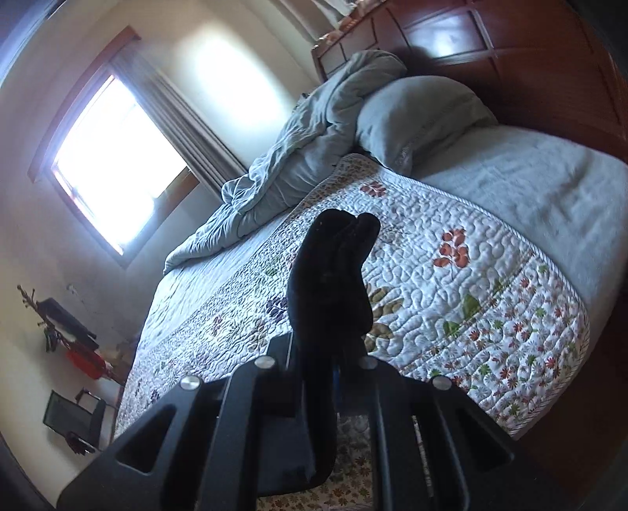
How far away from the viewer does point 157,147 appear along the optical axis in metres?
1.780

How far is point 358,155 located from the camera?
0.698m

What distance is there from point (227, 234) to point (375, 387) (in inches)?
46.04

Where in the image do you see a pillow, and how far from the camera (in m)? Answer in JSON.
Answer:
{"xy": [419, 114], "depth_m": 0.499}

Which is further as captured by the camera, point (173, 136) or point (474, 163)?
point (173, 136)

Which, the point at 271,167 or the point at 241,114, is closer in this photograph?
the point at 271,167

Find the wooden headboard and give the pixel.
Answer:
(530, 50)

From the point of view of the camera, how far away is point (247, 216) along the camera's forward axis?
102.7cm

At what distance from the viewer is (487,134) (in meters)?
0.458

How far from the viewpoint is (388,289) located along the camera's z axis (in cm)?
37.3

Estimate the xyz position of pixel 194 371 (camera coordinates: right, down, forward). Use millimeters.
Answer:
(-348, 325, 572)

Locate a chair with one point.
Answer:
(74,416)

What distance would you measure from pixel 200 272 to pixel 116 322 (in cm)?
225.1

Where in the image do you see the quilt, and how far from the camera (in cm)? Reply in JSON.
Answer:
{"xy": [451, 283], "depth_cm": 30.2}

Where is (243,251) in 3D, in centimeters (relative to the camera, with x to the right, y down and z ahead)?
(-30.6, -2.8, 99.8)

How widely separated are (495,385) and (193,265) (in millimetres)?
1554

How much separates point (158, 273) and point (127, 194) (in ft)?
3.014

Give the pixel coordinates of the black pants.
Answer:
(329, 275)

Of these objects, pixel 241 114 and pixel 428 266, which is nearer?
pixel 428 266

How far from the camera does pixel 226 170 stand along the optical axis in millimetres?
1844

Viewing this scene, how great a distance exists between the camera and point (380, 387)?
2.69 inches

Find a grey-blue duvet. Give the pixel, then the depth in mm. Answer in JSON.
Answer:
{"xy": [298, 157], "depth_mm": 774}

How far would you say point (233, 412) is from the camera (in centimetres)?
5.5
